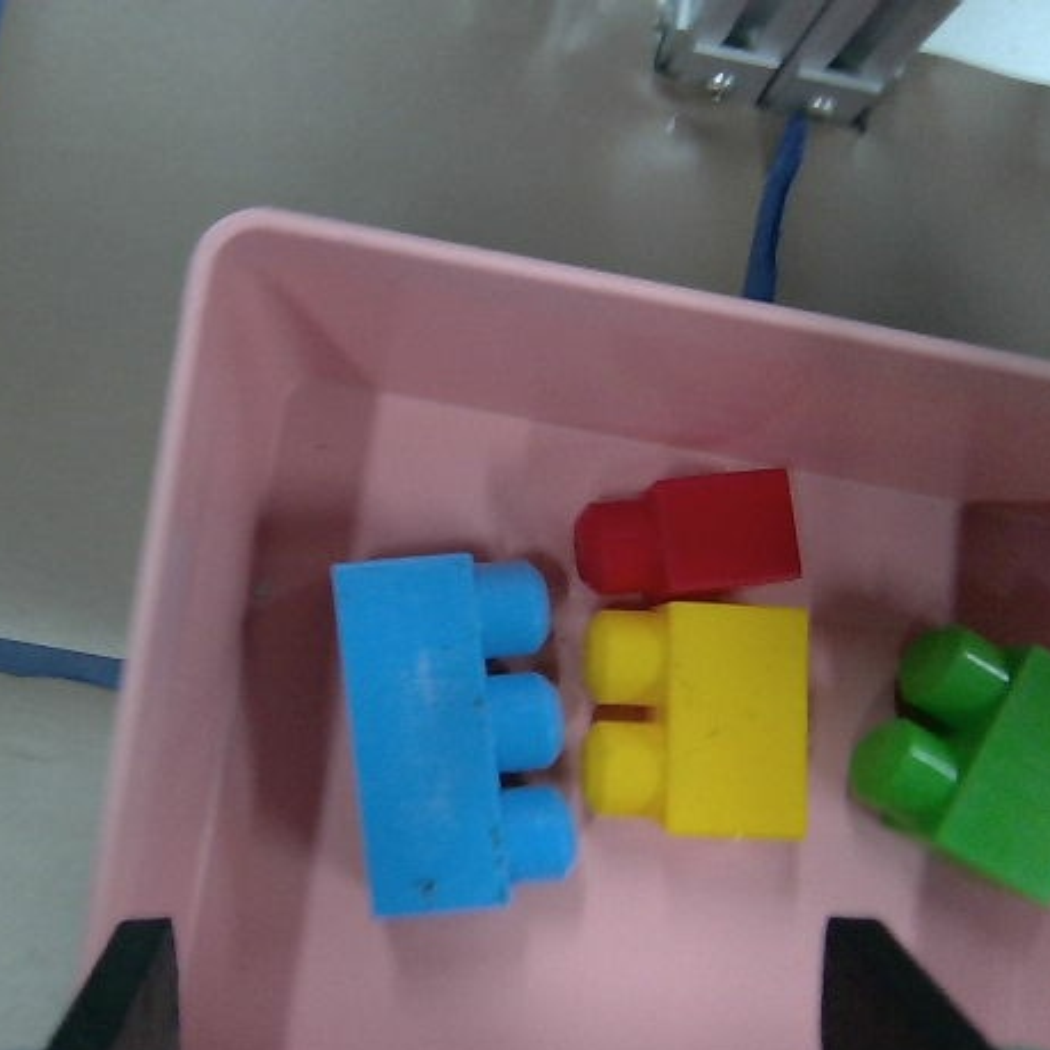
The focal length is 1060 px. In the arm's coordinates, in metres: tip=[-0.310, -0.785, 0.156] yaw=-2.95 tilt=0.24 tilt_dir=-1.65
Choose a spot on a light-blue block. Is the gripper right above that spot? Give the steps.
Light-blue block: at (442, 726)
Going straight down, the gripper lands at: (447, 824)
Gap right in the image: about -0.001 m
Gap up in the image: about 0.026 m
Image right, in the arm's axes = (cos(yaw), sin(yaw)) = (cos(-2.95), sin(-2.95)) = (-0.982, -0.190)
Image up, in the arm's axes = (-sin(yaw), cos(yaw)) = (0.190, -0.982)
Move = gap right * image right + gap up * image up = -0.001 * (-0.982, -0.190) + 0.026 * (0.190, -0.982) = (0.006, -0.025) m
Target = tip + move = (-0.310, -0.785) + (0.006, -0.025) = (-0.304, -0.810) m
Length of the move = sqrt(0.006^2 + (-0.025)^2) = 0.026 m
Lined up (within 0.02 m)? 0.026 >= 0.02, so no
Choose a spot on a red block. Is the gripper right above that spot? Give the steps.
Red block: at (717, 531)
Going straight down, the gripper lands at: (447, 824)
Gap right in the image: about 0.077 m
Gap up in the image: about 0.078 m
Image right, in the arm's axes = (cos(yaw), sin(yaw)) = (cos(-2.95), sin(-2.95)) = (-0.982, -0.190)
Image up, in the arm's axes = (-sin(yaw), cos(yaw)) = (0.190, -0.982)
Move = gap right * image right + gap up * image up = 0.077 * (-0.982, -0.190) + 0.078 * (0.190, -0.982) = (-0.061, -0.091) m
Target = tip + move = (-0.310, -0.785) + (-0.061, -0.091) = (-0.371, -0.876) m
Length of the move = sqrt((-0.061)^2 + (-0.091)^2) = 0.110 m
Lined up (within 0.02 m)? 0.110 >= 0.02, so no
